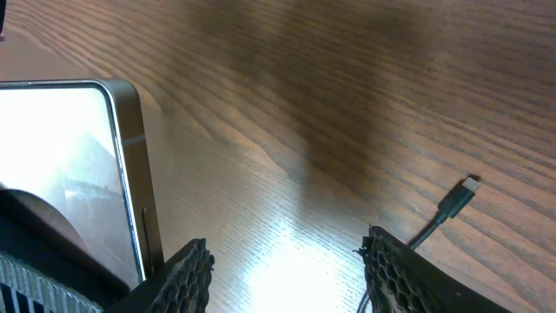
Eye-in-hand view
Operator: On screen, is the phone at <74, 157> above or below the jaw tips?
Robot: Above.
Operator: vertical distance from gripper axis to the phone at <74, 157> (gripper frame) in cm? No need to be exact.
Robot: 4 cm up.
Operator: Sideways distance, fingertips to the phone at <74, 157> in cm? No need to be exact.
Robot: 5 cm to the left.
